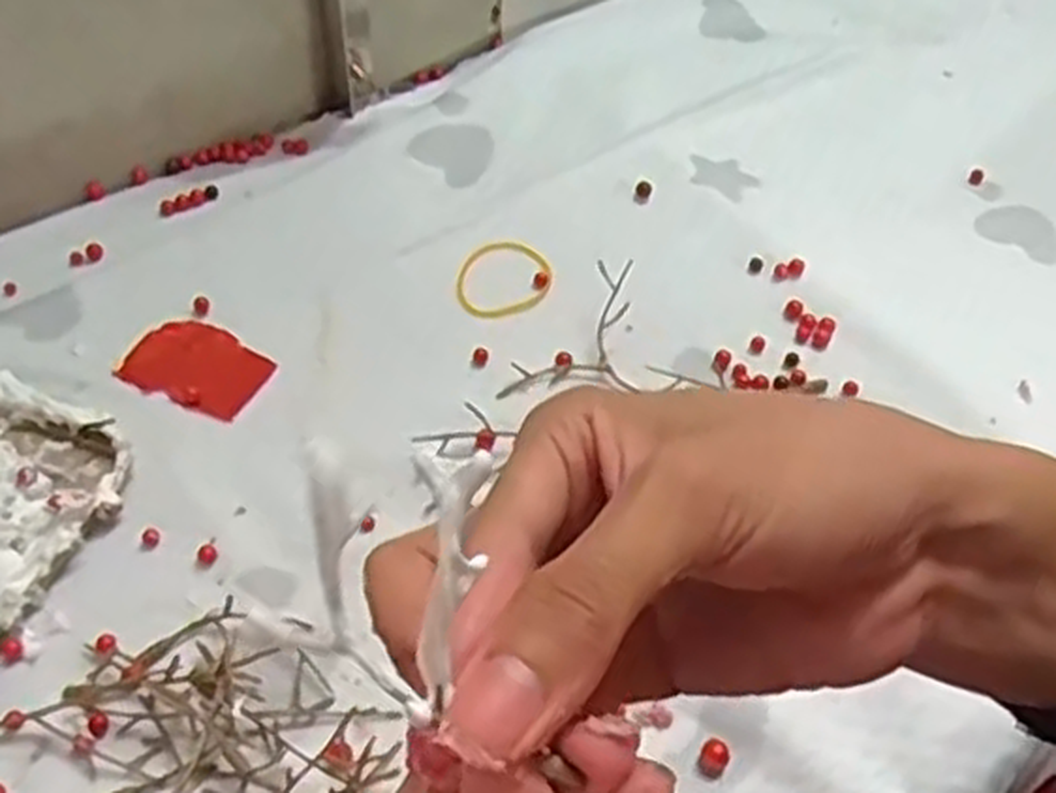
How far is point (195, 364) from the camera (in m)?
0.472
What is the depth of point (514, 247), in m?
0.515
